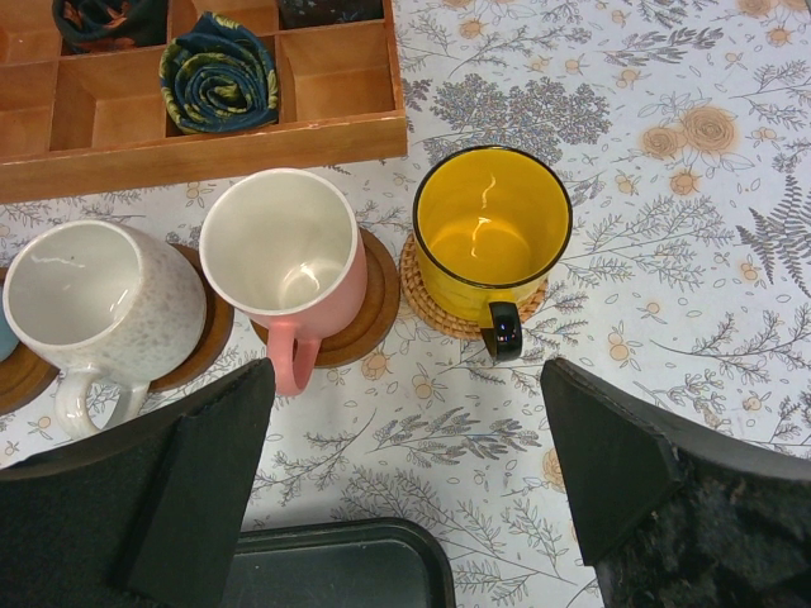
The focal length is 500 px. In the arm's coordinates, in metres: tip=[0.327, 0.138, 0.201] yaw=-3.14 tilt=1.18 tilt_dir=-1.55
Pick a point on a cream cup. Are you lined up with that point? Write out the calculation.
Cream cup: at (95, 298)
Spot straight below the gripper: (422, 425)
Offset right in the picture ≈ -0.217 m
Offset up in the picture ≈ 0.078 m
Picture right, in the arm's axes = (cos(yaw), sin(yaw)) = (cos(-3.14), sin(-3.14)) = (-1.000, -0.002)
Picture up, in the arm's axes = (-sin(yaw), cos(yaw)) = (0.002, -1.000)
Move = offset right × picture right + offset up × picture up = -0.217 × (-1.000, -0.002) + 0.078 × (0.002, -1.000) = (0.217, -0.078) m
New position = tip + move = (0.327, 0.138) + (0.217, -0.078) = (0.544, 0.060) m
Distance to move = √(0.217² + (-0.078)²) = 0.231 m
Lined up (within 0.02 m)? 0.231 ≥ 0.02, so no
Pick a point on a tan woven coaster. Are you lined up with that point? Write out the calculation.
Tan woven coaster: at (437, 310)
Spot straight below the gripper: (422, 425)
Offset right in the picture ≈ 0.010 m
Offset up in the picture ≈ 0.078 m
Picture right, in the arm's axes = (cos(yaw), sin(yaw)) = (cos(-3.14), sin(-3.14)) = (-1.000, -0.002)
Picture up, in the arm's axes = (-sin(yaw), cos(yaw)) = (0.002, -1.000)
Move = offset right × picture right + offset up × picture up = 0.010 × (-1.000, -0.002) + 0.078 × (0.002, -1.000) = (-0.010, -0.078) m
New position = tip + move = (0.327, 0.138) + (-0.010, -0.078) = (0.317, 0.060) m
Distance to move = √((-0.010)² + (-0.078)²) = 0.079 m
Lined up (within 0.02 m)? 0.079 ≥ 0.02, so no
